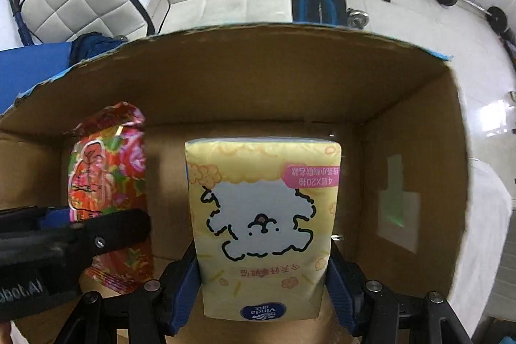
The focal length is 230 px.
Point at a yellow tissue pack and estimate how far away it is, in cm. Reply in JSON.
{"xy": [263, 198], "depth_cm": 8.6}
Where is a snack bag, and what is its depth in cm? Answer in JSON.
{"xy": [107, 159], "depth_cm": 9.7}
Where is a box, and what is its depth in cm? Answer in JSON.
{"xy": [376, 95], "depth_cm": 9.7}
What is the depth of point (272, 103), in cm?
12.4
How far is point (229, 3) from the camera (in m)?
0.500
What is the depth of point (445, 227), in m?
0.065
